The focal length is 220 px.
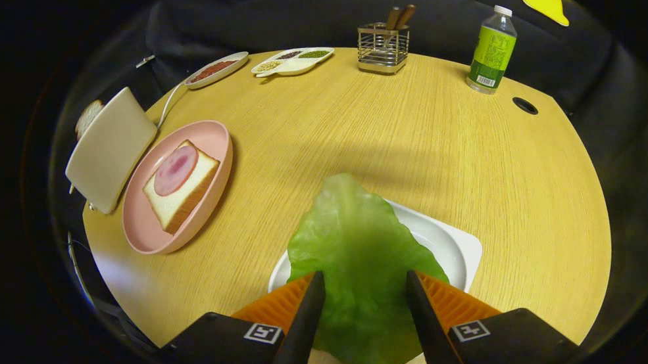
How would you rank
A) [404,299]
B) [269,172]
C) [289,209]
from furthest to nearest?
[269,172] > [289,209] > [404,299]

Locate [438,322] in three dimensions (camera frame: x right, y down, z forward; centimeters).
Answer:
(4.7, 7.3, 6.6)

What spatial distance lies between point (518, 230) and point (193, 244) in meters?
0.331

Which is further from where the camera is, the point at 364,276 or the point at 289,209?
the point at 289,209

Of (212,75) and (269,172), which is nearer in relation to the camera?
(269,172)

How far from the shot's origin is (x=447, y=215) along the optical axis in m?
0.163

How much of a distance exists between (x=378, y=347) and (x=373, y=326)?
0.020 meters

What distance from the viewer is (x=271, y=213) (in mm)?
201

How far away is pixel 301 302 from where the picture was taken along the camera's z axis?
0.100 meters

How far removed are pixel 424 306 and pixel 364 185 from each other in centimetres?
13.6

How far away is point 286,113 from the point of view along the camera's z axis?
301 mm

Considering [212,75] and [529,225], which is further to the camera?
[212,75]

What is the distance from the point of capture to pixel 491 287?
0.113 metres

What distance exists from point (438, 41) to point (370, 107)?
14.95 inches

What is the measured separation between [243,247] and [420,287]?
155mm

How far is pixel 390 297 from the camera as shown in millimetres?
121

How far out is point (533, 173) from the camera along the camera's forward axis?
16.3 cm

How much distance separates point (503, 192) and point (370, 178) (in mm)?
140

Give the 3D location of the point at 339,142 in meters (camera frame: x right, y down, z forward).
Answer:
(0.017, -0.051, 0.241)

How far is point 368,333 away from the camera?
0.348ft

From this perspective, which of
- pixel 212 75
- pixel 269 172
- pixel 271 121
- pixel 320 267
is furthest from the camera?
pixel 212 75

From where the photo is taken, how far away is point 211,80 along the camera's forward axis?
46.1cm

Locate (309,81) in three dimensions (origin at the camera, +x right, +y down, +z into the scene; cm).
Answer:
(-3.5, -21.0, 35.8)
